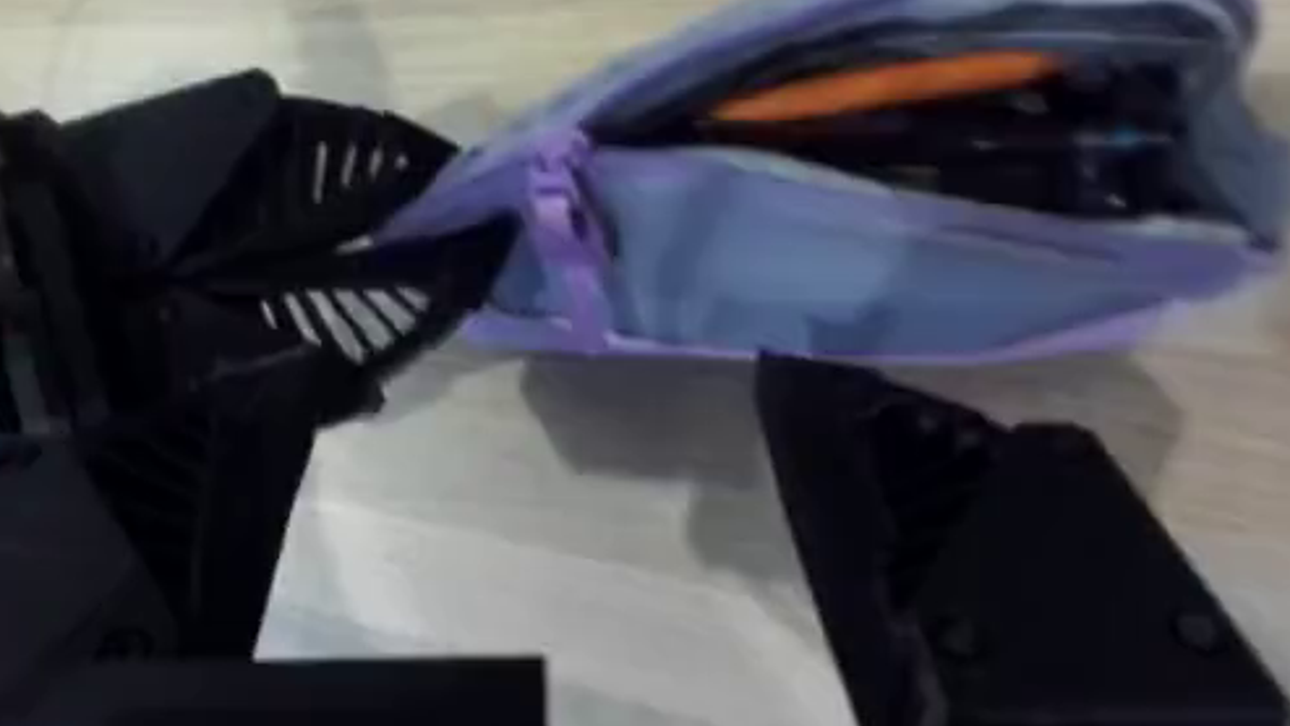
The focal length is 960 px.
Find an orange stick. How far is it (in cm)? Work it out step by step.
Pixel: (933, 79)
Edges: (710, 113), (1056, 59)
Apparent size = √((1056 - 710)² + (113 - 59)²) = 350 px
True size ≈ 7.9 cm
Distance = focal length · true size / apparent size = 960 · 7.9 / 350 = 21.7 cm
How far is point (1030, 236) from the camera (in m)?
0.195
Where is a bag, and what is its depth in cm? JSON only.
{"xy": [928, 225], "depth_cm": 19.7}
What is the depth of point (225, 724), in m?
0.097
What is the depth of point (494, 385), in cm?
33.9
